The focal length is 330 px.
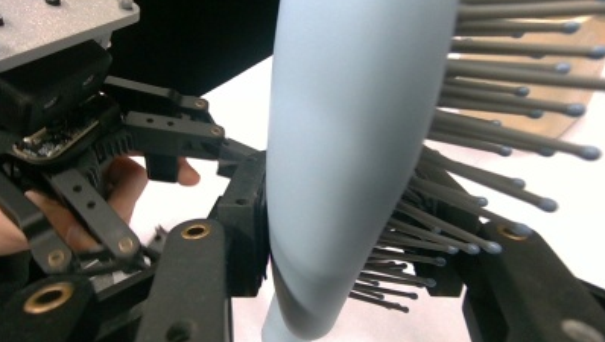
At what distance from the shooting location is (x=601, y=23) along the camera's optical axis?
19.6cm

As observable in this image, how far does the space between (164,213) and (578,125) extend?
383 millimetres

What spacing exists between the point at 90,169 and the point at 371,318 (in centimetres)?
18.3

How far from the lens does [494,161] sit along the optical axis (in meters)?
0.266

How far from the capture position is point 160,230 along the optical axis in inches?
12.68

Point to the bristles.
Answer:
(511, 101)

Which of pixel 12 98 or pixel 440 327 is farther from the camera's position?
pixel 440 327

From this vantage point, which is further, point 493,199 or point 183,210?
point 183,210

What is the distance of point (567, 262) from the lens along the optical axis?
200 millimetres

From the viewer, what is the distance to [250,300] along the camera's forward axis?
24.5 cm

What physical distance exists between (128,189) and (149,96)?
0.059 metres

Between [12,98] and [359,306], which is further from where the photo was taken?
[359,306]

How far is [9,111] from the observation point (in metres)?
0.136

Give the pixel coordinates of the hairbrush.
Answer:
(344, 139)

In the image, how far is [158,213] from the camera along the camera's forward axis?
1.117ft

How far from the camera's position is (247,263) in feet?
0.256

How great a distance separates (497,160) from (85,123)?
286mm

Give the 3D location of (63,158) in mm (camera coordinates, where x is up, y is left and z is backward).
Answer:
(5, 106, -148)

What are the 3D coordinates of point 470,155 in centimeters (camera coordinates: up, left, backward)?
(1.3, -14.3, -27.7)
